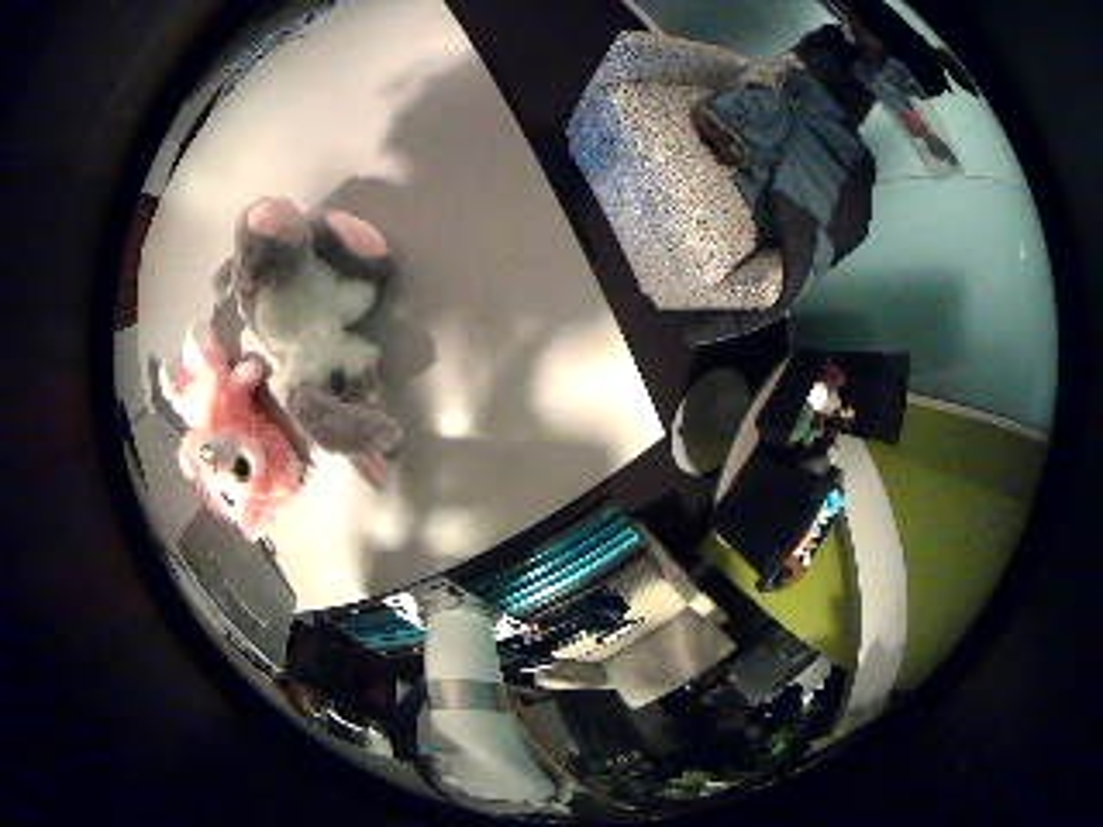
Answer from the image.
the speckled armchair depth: 63 cm.
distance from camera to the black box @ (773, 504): 57 cm.
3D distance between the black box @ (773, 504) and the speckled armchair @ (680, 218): 86 cm.
